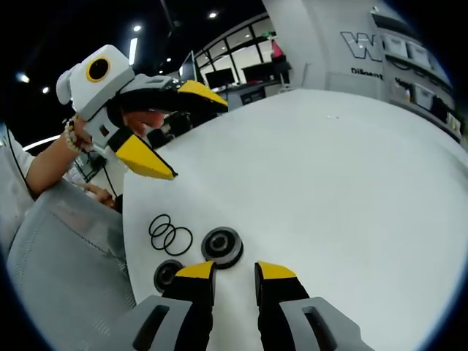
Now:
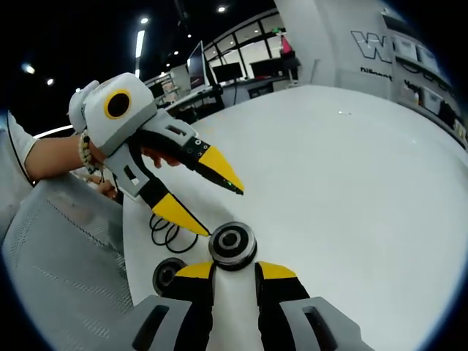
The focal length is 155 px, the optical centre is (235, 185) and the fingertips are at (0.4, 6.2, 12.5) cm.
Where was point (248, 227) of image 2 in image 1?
[235, 231]
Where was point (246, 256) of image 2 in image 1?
[233, 255]
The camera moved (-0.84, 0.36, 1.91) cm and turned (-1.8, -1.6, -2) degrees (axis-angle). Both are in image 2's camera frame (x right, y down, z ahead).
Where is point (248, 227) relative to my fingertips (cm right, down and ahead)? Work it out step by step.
Same point in image 1: (235, 231)
Lens distortion: small
Corrected for the turn = (235, 231) rotated by (1.8, 1.6, 2) degrees = (238, 226)
Disparity in x = 238 − 248 = -10 px
Pixels from centre = 238 − 235 = 3 px
Depth = (focal length × move right − pixels from centre × move ahead) / disparity = (155 × (-0.84) − 3 × 1.91) / (-10) = (-130.2 − 5.73) / (-10) = -135.93 / (-10) = 13.6 cm
Right of the camera = (x − centre x) × depth / focal length = (248 − 235) × 13.6 / 155 = 1.1 cm
Down from the camera = (y − centre y) × depth / focal length = (227 − 185) × 13.6 / 155 = 3.7 cm
From the fingertips = (right, down, depth) − fingertips = (1.1, 3.7, 13.6) − (0.4, 6.2, 12.5) = (0.7, -2.5, 1.1) cm
Between the fingers? no
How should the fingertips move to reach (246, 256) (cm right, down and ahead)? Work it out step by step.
Same point in image 1: (233, 255)
Lens distortion: too large to triangulate
Depth by eye ≈ 11.5 cm
Right of the camera ≈ 0.8 cm
Down from the camera ≈ 5.6 cm
From the fingertips = (right, down, depth) − fingertips = (0.8, 5.6, 11.5) − (0.4, 6.2, 12.5) = (0.4, -0.6, -1.0) cm
Between the fingers? yes
